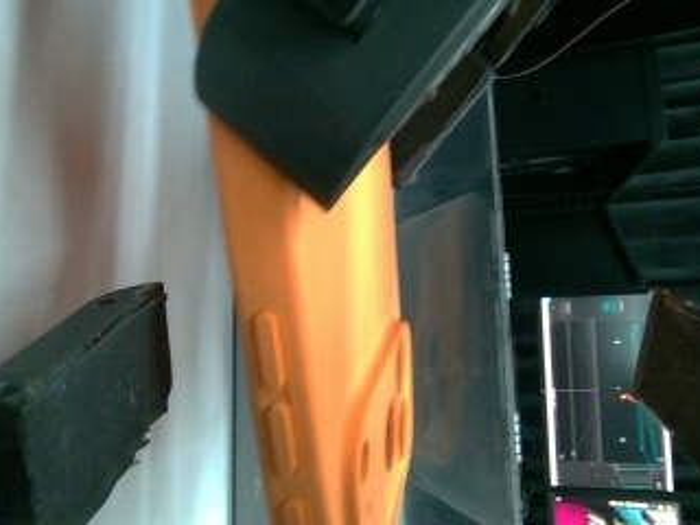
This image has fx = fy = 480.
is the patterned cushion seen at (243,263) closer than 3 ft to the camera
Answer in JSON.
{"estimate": null}
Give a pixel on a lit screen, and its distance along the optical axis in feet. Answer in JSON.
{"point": [607, 383], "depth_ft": 4.5}
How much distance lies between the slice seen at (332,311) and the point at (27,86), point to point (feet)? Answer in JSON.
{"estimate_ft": null}
